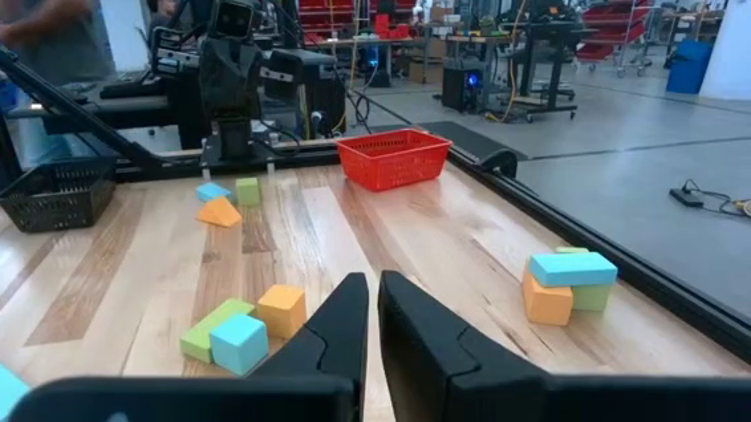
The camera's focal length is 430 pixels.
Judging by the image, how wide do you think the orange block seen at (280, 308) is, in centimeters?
3.9 cm
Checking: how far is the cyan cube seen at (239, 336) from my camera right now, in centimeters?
31.1 cm
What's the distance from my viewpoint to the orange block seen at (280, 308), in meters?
0.339 m
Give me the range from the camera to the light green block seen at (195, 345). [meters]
0.325 m
